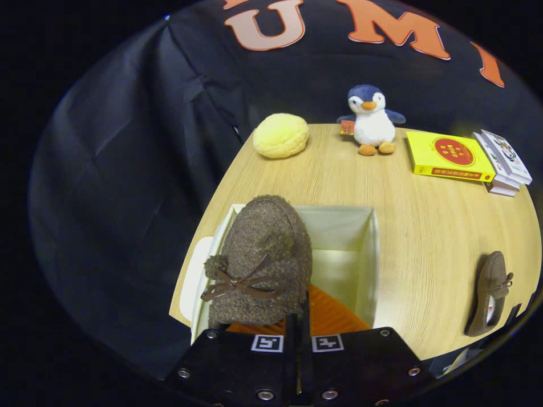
Q1. Is pixel (197, 176) farther from the camera than the yellow bun-shaped toy near (280, 135), or is it the other way around?
A1. Pixel (197, 176).

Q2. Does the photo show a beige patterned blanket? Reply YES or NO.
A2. NO.

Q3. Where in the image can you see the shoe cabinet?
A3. Not visible.

Q4. At which pixel can you see the pale wooden worktop, and how far away, in inches?
A4. (428, 237), 11.0 in

Q5. Identify the one closer to the camera: the yellow book near (448, 156) or pixel (280, 76).
A5. The yellow book near (448, 156).

